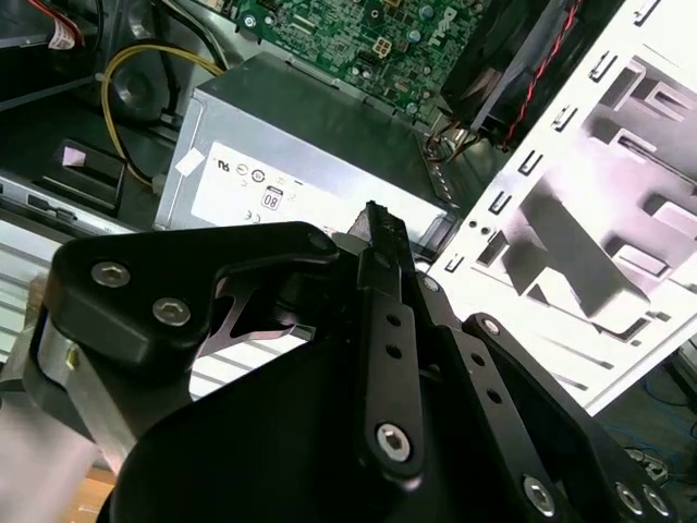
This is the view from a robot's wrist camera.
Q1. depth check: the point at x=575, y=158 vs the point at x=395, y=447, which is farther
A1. the point at x=575, y=158

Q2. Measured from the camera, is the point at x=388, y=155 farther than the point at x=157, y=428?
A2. yes

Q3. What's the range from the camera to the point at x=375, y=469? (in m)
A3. 0.060 m

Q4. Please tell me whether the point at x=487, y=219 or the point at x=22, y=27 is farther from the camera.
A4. the point at x=22, y=27

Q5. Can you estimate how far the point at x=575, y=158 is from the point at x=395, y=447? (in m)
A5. 0.356 m

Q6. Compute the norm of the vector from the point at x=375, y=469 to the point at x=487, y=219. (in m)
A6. 0.163 m

